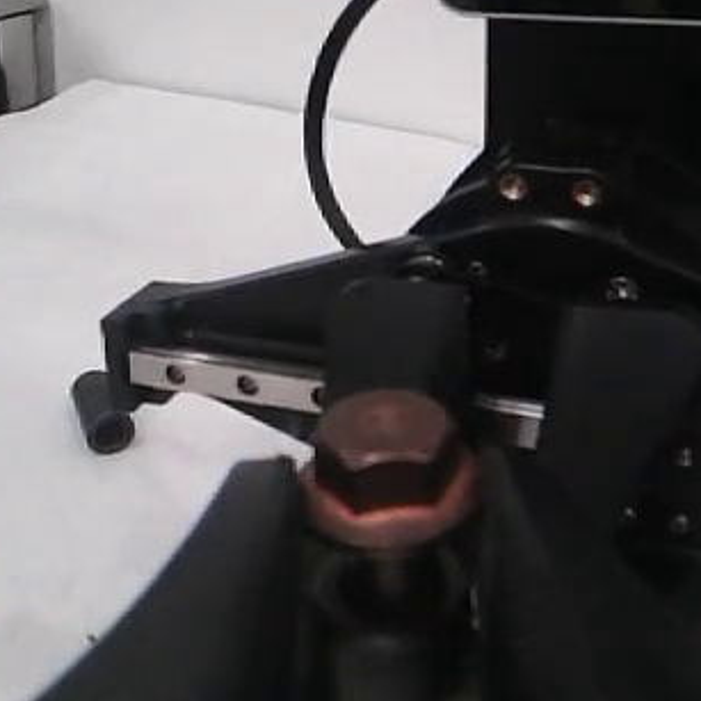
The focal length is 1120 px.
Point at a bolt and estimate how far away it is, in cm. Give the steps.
Location: (384, 444)
Edges: (313, 459), (458, 439)
Size in the image = √((458 − 313)² + (459 − 439)²) = 146 px
Physical size ≈ 1.5 cm
Depth = focal length × physical size / size in the image = 1120 × 1.5 / 146 = 11.5 cm
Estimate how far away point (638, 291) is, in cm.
17.5
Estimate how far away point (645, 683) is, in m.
0.075
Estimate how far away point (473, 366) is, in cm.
18.5
